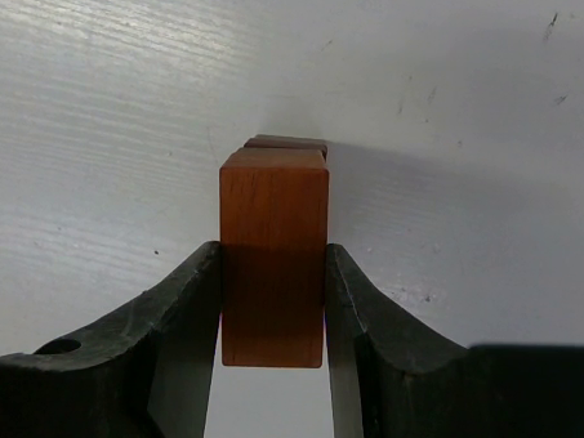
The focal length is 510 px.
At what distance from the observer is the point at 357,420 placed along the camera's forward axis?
73 mm

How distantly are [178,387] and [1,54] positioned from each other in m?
0.174

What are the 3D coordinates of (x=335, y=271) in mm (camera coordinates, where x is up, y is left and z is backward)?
(-12, -10, -119)

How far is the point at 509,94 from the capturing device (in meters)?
0.200

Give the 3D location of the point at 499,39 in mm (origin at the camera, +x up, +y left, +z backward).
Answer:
(70, -81, -194)

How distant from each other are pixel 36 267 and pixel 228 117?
11.2cm

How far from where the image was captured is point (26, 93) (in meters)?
0.205

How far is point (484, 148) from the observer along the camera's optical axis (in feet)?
0.677

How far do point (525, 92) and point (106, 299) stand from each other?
201 millimetres

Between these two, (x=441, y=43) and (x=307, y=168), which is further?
(x=441, y=43)

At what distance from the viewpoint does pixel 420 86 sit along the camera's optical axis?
0.200 meters

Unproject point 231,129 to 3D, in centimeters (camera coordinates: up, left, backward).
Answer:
(3.7, 2.5, -20.7)

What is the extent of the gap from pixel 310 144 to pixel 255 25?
0.178ft

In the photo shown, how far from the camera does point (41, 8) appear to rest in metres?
0.195

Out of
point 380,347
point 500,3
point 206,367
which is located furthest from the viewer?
point 500,3

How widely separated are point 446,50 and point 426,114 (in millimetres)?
26

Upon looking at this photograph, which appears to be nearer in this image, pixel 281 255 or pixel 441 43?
pixel 281 255

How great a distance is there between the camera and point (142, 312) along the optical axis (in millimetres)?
94

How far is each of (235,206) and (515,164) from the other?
130 mm

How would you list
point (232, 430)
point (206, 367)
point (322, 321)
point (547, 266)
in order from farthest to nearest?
1. point (232, 430)
2. point (547, 266)
3. point (322, 321)
4. point (206, 367)

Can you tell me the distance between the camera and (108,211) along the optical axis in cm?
21.9

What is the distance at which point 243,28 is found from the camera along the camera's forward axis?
195 millimetres

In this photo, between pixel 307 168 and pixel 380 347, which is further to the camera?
pixel 307 168
